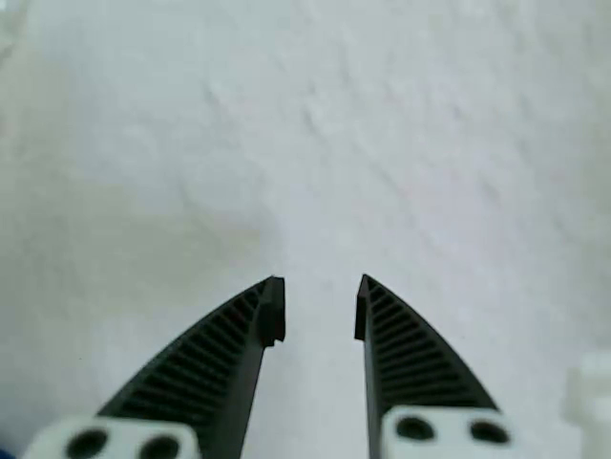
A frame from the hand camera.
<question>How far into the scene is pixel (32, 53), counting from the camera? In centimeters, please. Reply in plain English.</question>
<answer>Depth: 17.2 cm.</answer>
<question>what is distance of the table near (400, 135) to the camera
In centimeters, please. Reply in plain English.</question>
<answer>It's 16.5 cm away.</answer>
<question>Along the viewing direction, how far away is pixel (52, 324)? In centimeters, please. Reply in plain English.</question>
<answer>That's 18.1 cm.</answer>
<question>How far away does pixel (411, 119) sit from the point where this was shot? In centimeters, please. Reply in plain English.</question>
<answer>Somewhere near 16.4 cm.</answer>
